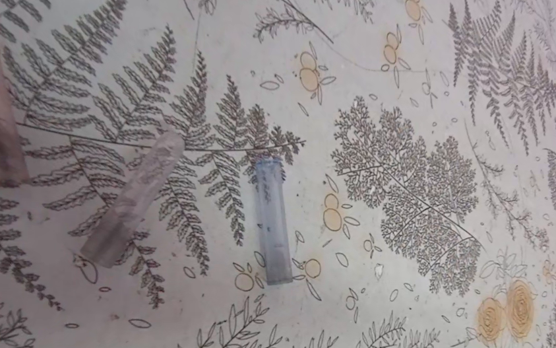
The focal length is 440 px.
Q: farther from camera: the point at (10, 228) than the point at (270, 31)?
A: no
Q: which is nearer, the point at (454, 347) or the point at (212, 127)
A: the point at (212, 127)
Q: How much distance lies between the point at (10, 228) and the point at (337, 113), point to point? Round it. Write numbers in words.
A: thirteen centimetres
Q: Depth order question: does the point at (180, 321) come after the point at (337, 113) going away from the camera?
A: no
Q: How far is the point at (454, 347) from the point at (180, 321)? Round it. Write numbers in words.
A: sixteen centimetres
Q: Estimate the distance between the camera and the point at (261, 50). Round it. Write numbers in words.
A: nineteen centimetres
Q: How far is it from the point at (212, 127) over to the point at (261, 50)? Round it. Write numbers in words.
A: four centimetres
